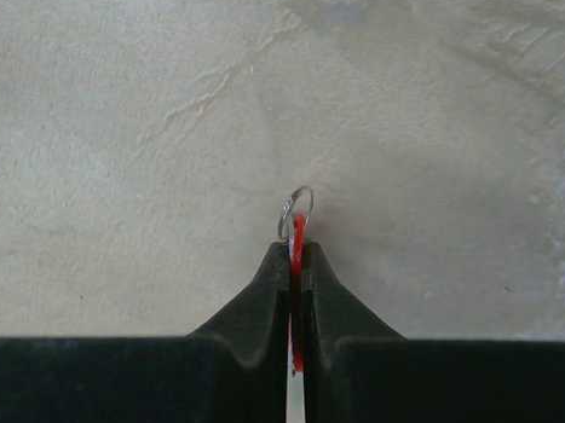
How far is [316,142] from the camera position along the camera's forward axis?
13.9cm

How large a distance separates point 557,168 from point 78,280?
157 mm

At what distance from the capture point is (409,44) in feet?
0.418

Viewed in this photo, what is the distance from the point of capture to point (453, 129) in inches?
5.31

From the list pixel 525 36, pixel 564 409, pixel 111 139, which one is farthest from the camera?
pixel 111 139

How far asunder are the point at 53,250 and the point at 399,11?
0.430 feet

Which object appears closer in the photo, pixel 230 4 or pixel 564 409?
pixel 564 409

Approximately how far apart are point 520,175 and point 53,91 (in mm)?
140

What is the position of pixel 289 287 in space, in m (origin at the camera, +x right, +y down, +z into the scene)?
(0.002, 0.018, 0.111)

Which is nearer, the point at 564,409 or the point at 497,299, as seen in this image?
the point at 564,409

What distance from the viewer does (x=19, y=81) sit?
140 mm

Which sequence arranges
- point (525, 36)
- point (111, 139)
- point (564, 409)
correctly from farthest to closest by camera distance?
point (111, 139) > point (525, 36) > point (564, 409)

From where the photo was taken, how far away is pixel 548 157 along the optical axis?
13.5cm

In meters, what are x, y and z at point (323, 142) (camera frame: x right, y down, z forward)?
(0.012, -0.020, 0.139)

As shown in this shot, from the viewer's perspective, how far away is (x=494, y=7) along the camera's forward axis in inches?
4.81

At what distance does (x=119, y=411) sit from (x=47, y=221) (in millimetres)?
140

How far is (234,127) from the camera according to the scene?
0.459 ft

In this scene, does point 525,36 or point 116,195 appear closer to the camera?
point 525,36

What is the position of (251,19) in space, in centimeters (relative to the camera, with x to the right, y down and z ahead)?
(-0.9, -5.2, 12.9)

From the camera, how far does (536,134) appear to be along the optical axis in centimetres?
13.3

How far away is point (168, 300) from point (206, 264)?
2.0 centimetres

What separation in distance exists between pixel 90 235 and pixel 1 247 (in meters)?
0.032

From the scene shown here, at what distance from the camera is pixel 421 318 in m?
0.158
